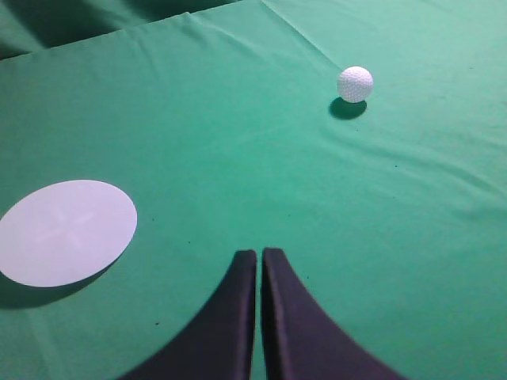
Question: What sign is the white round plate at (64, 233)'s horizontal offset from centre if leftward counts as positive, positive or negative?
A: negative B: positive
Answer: B

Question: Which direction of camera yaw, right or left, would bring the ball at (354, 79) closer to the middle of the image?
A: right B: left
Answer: A

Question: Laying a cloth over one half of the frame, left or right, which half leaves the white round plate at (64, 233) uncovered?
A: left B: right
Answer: B

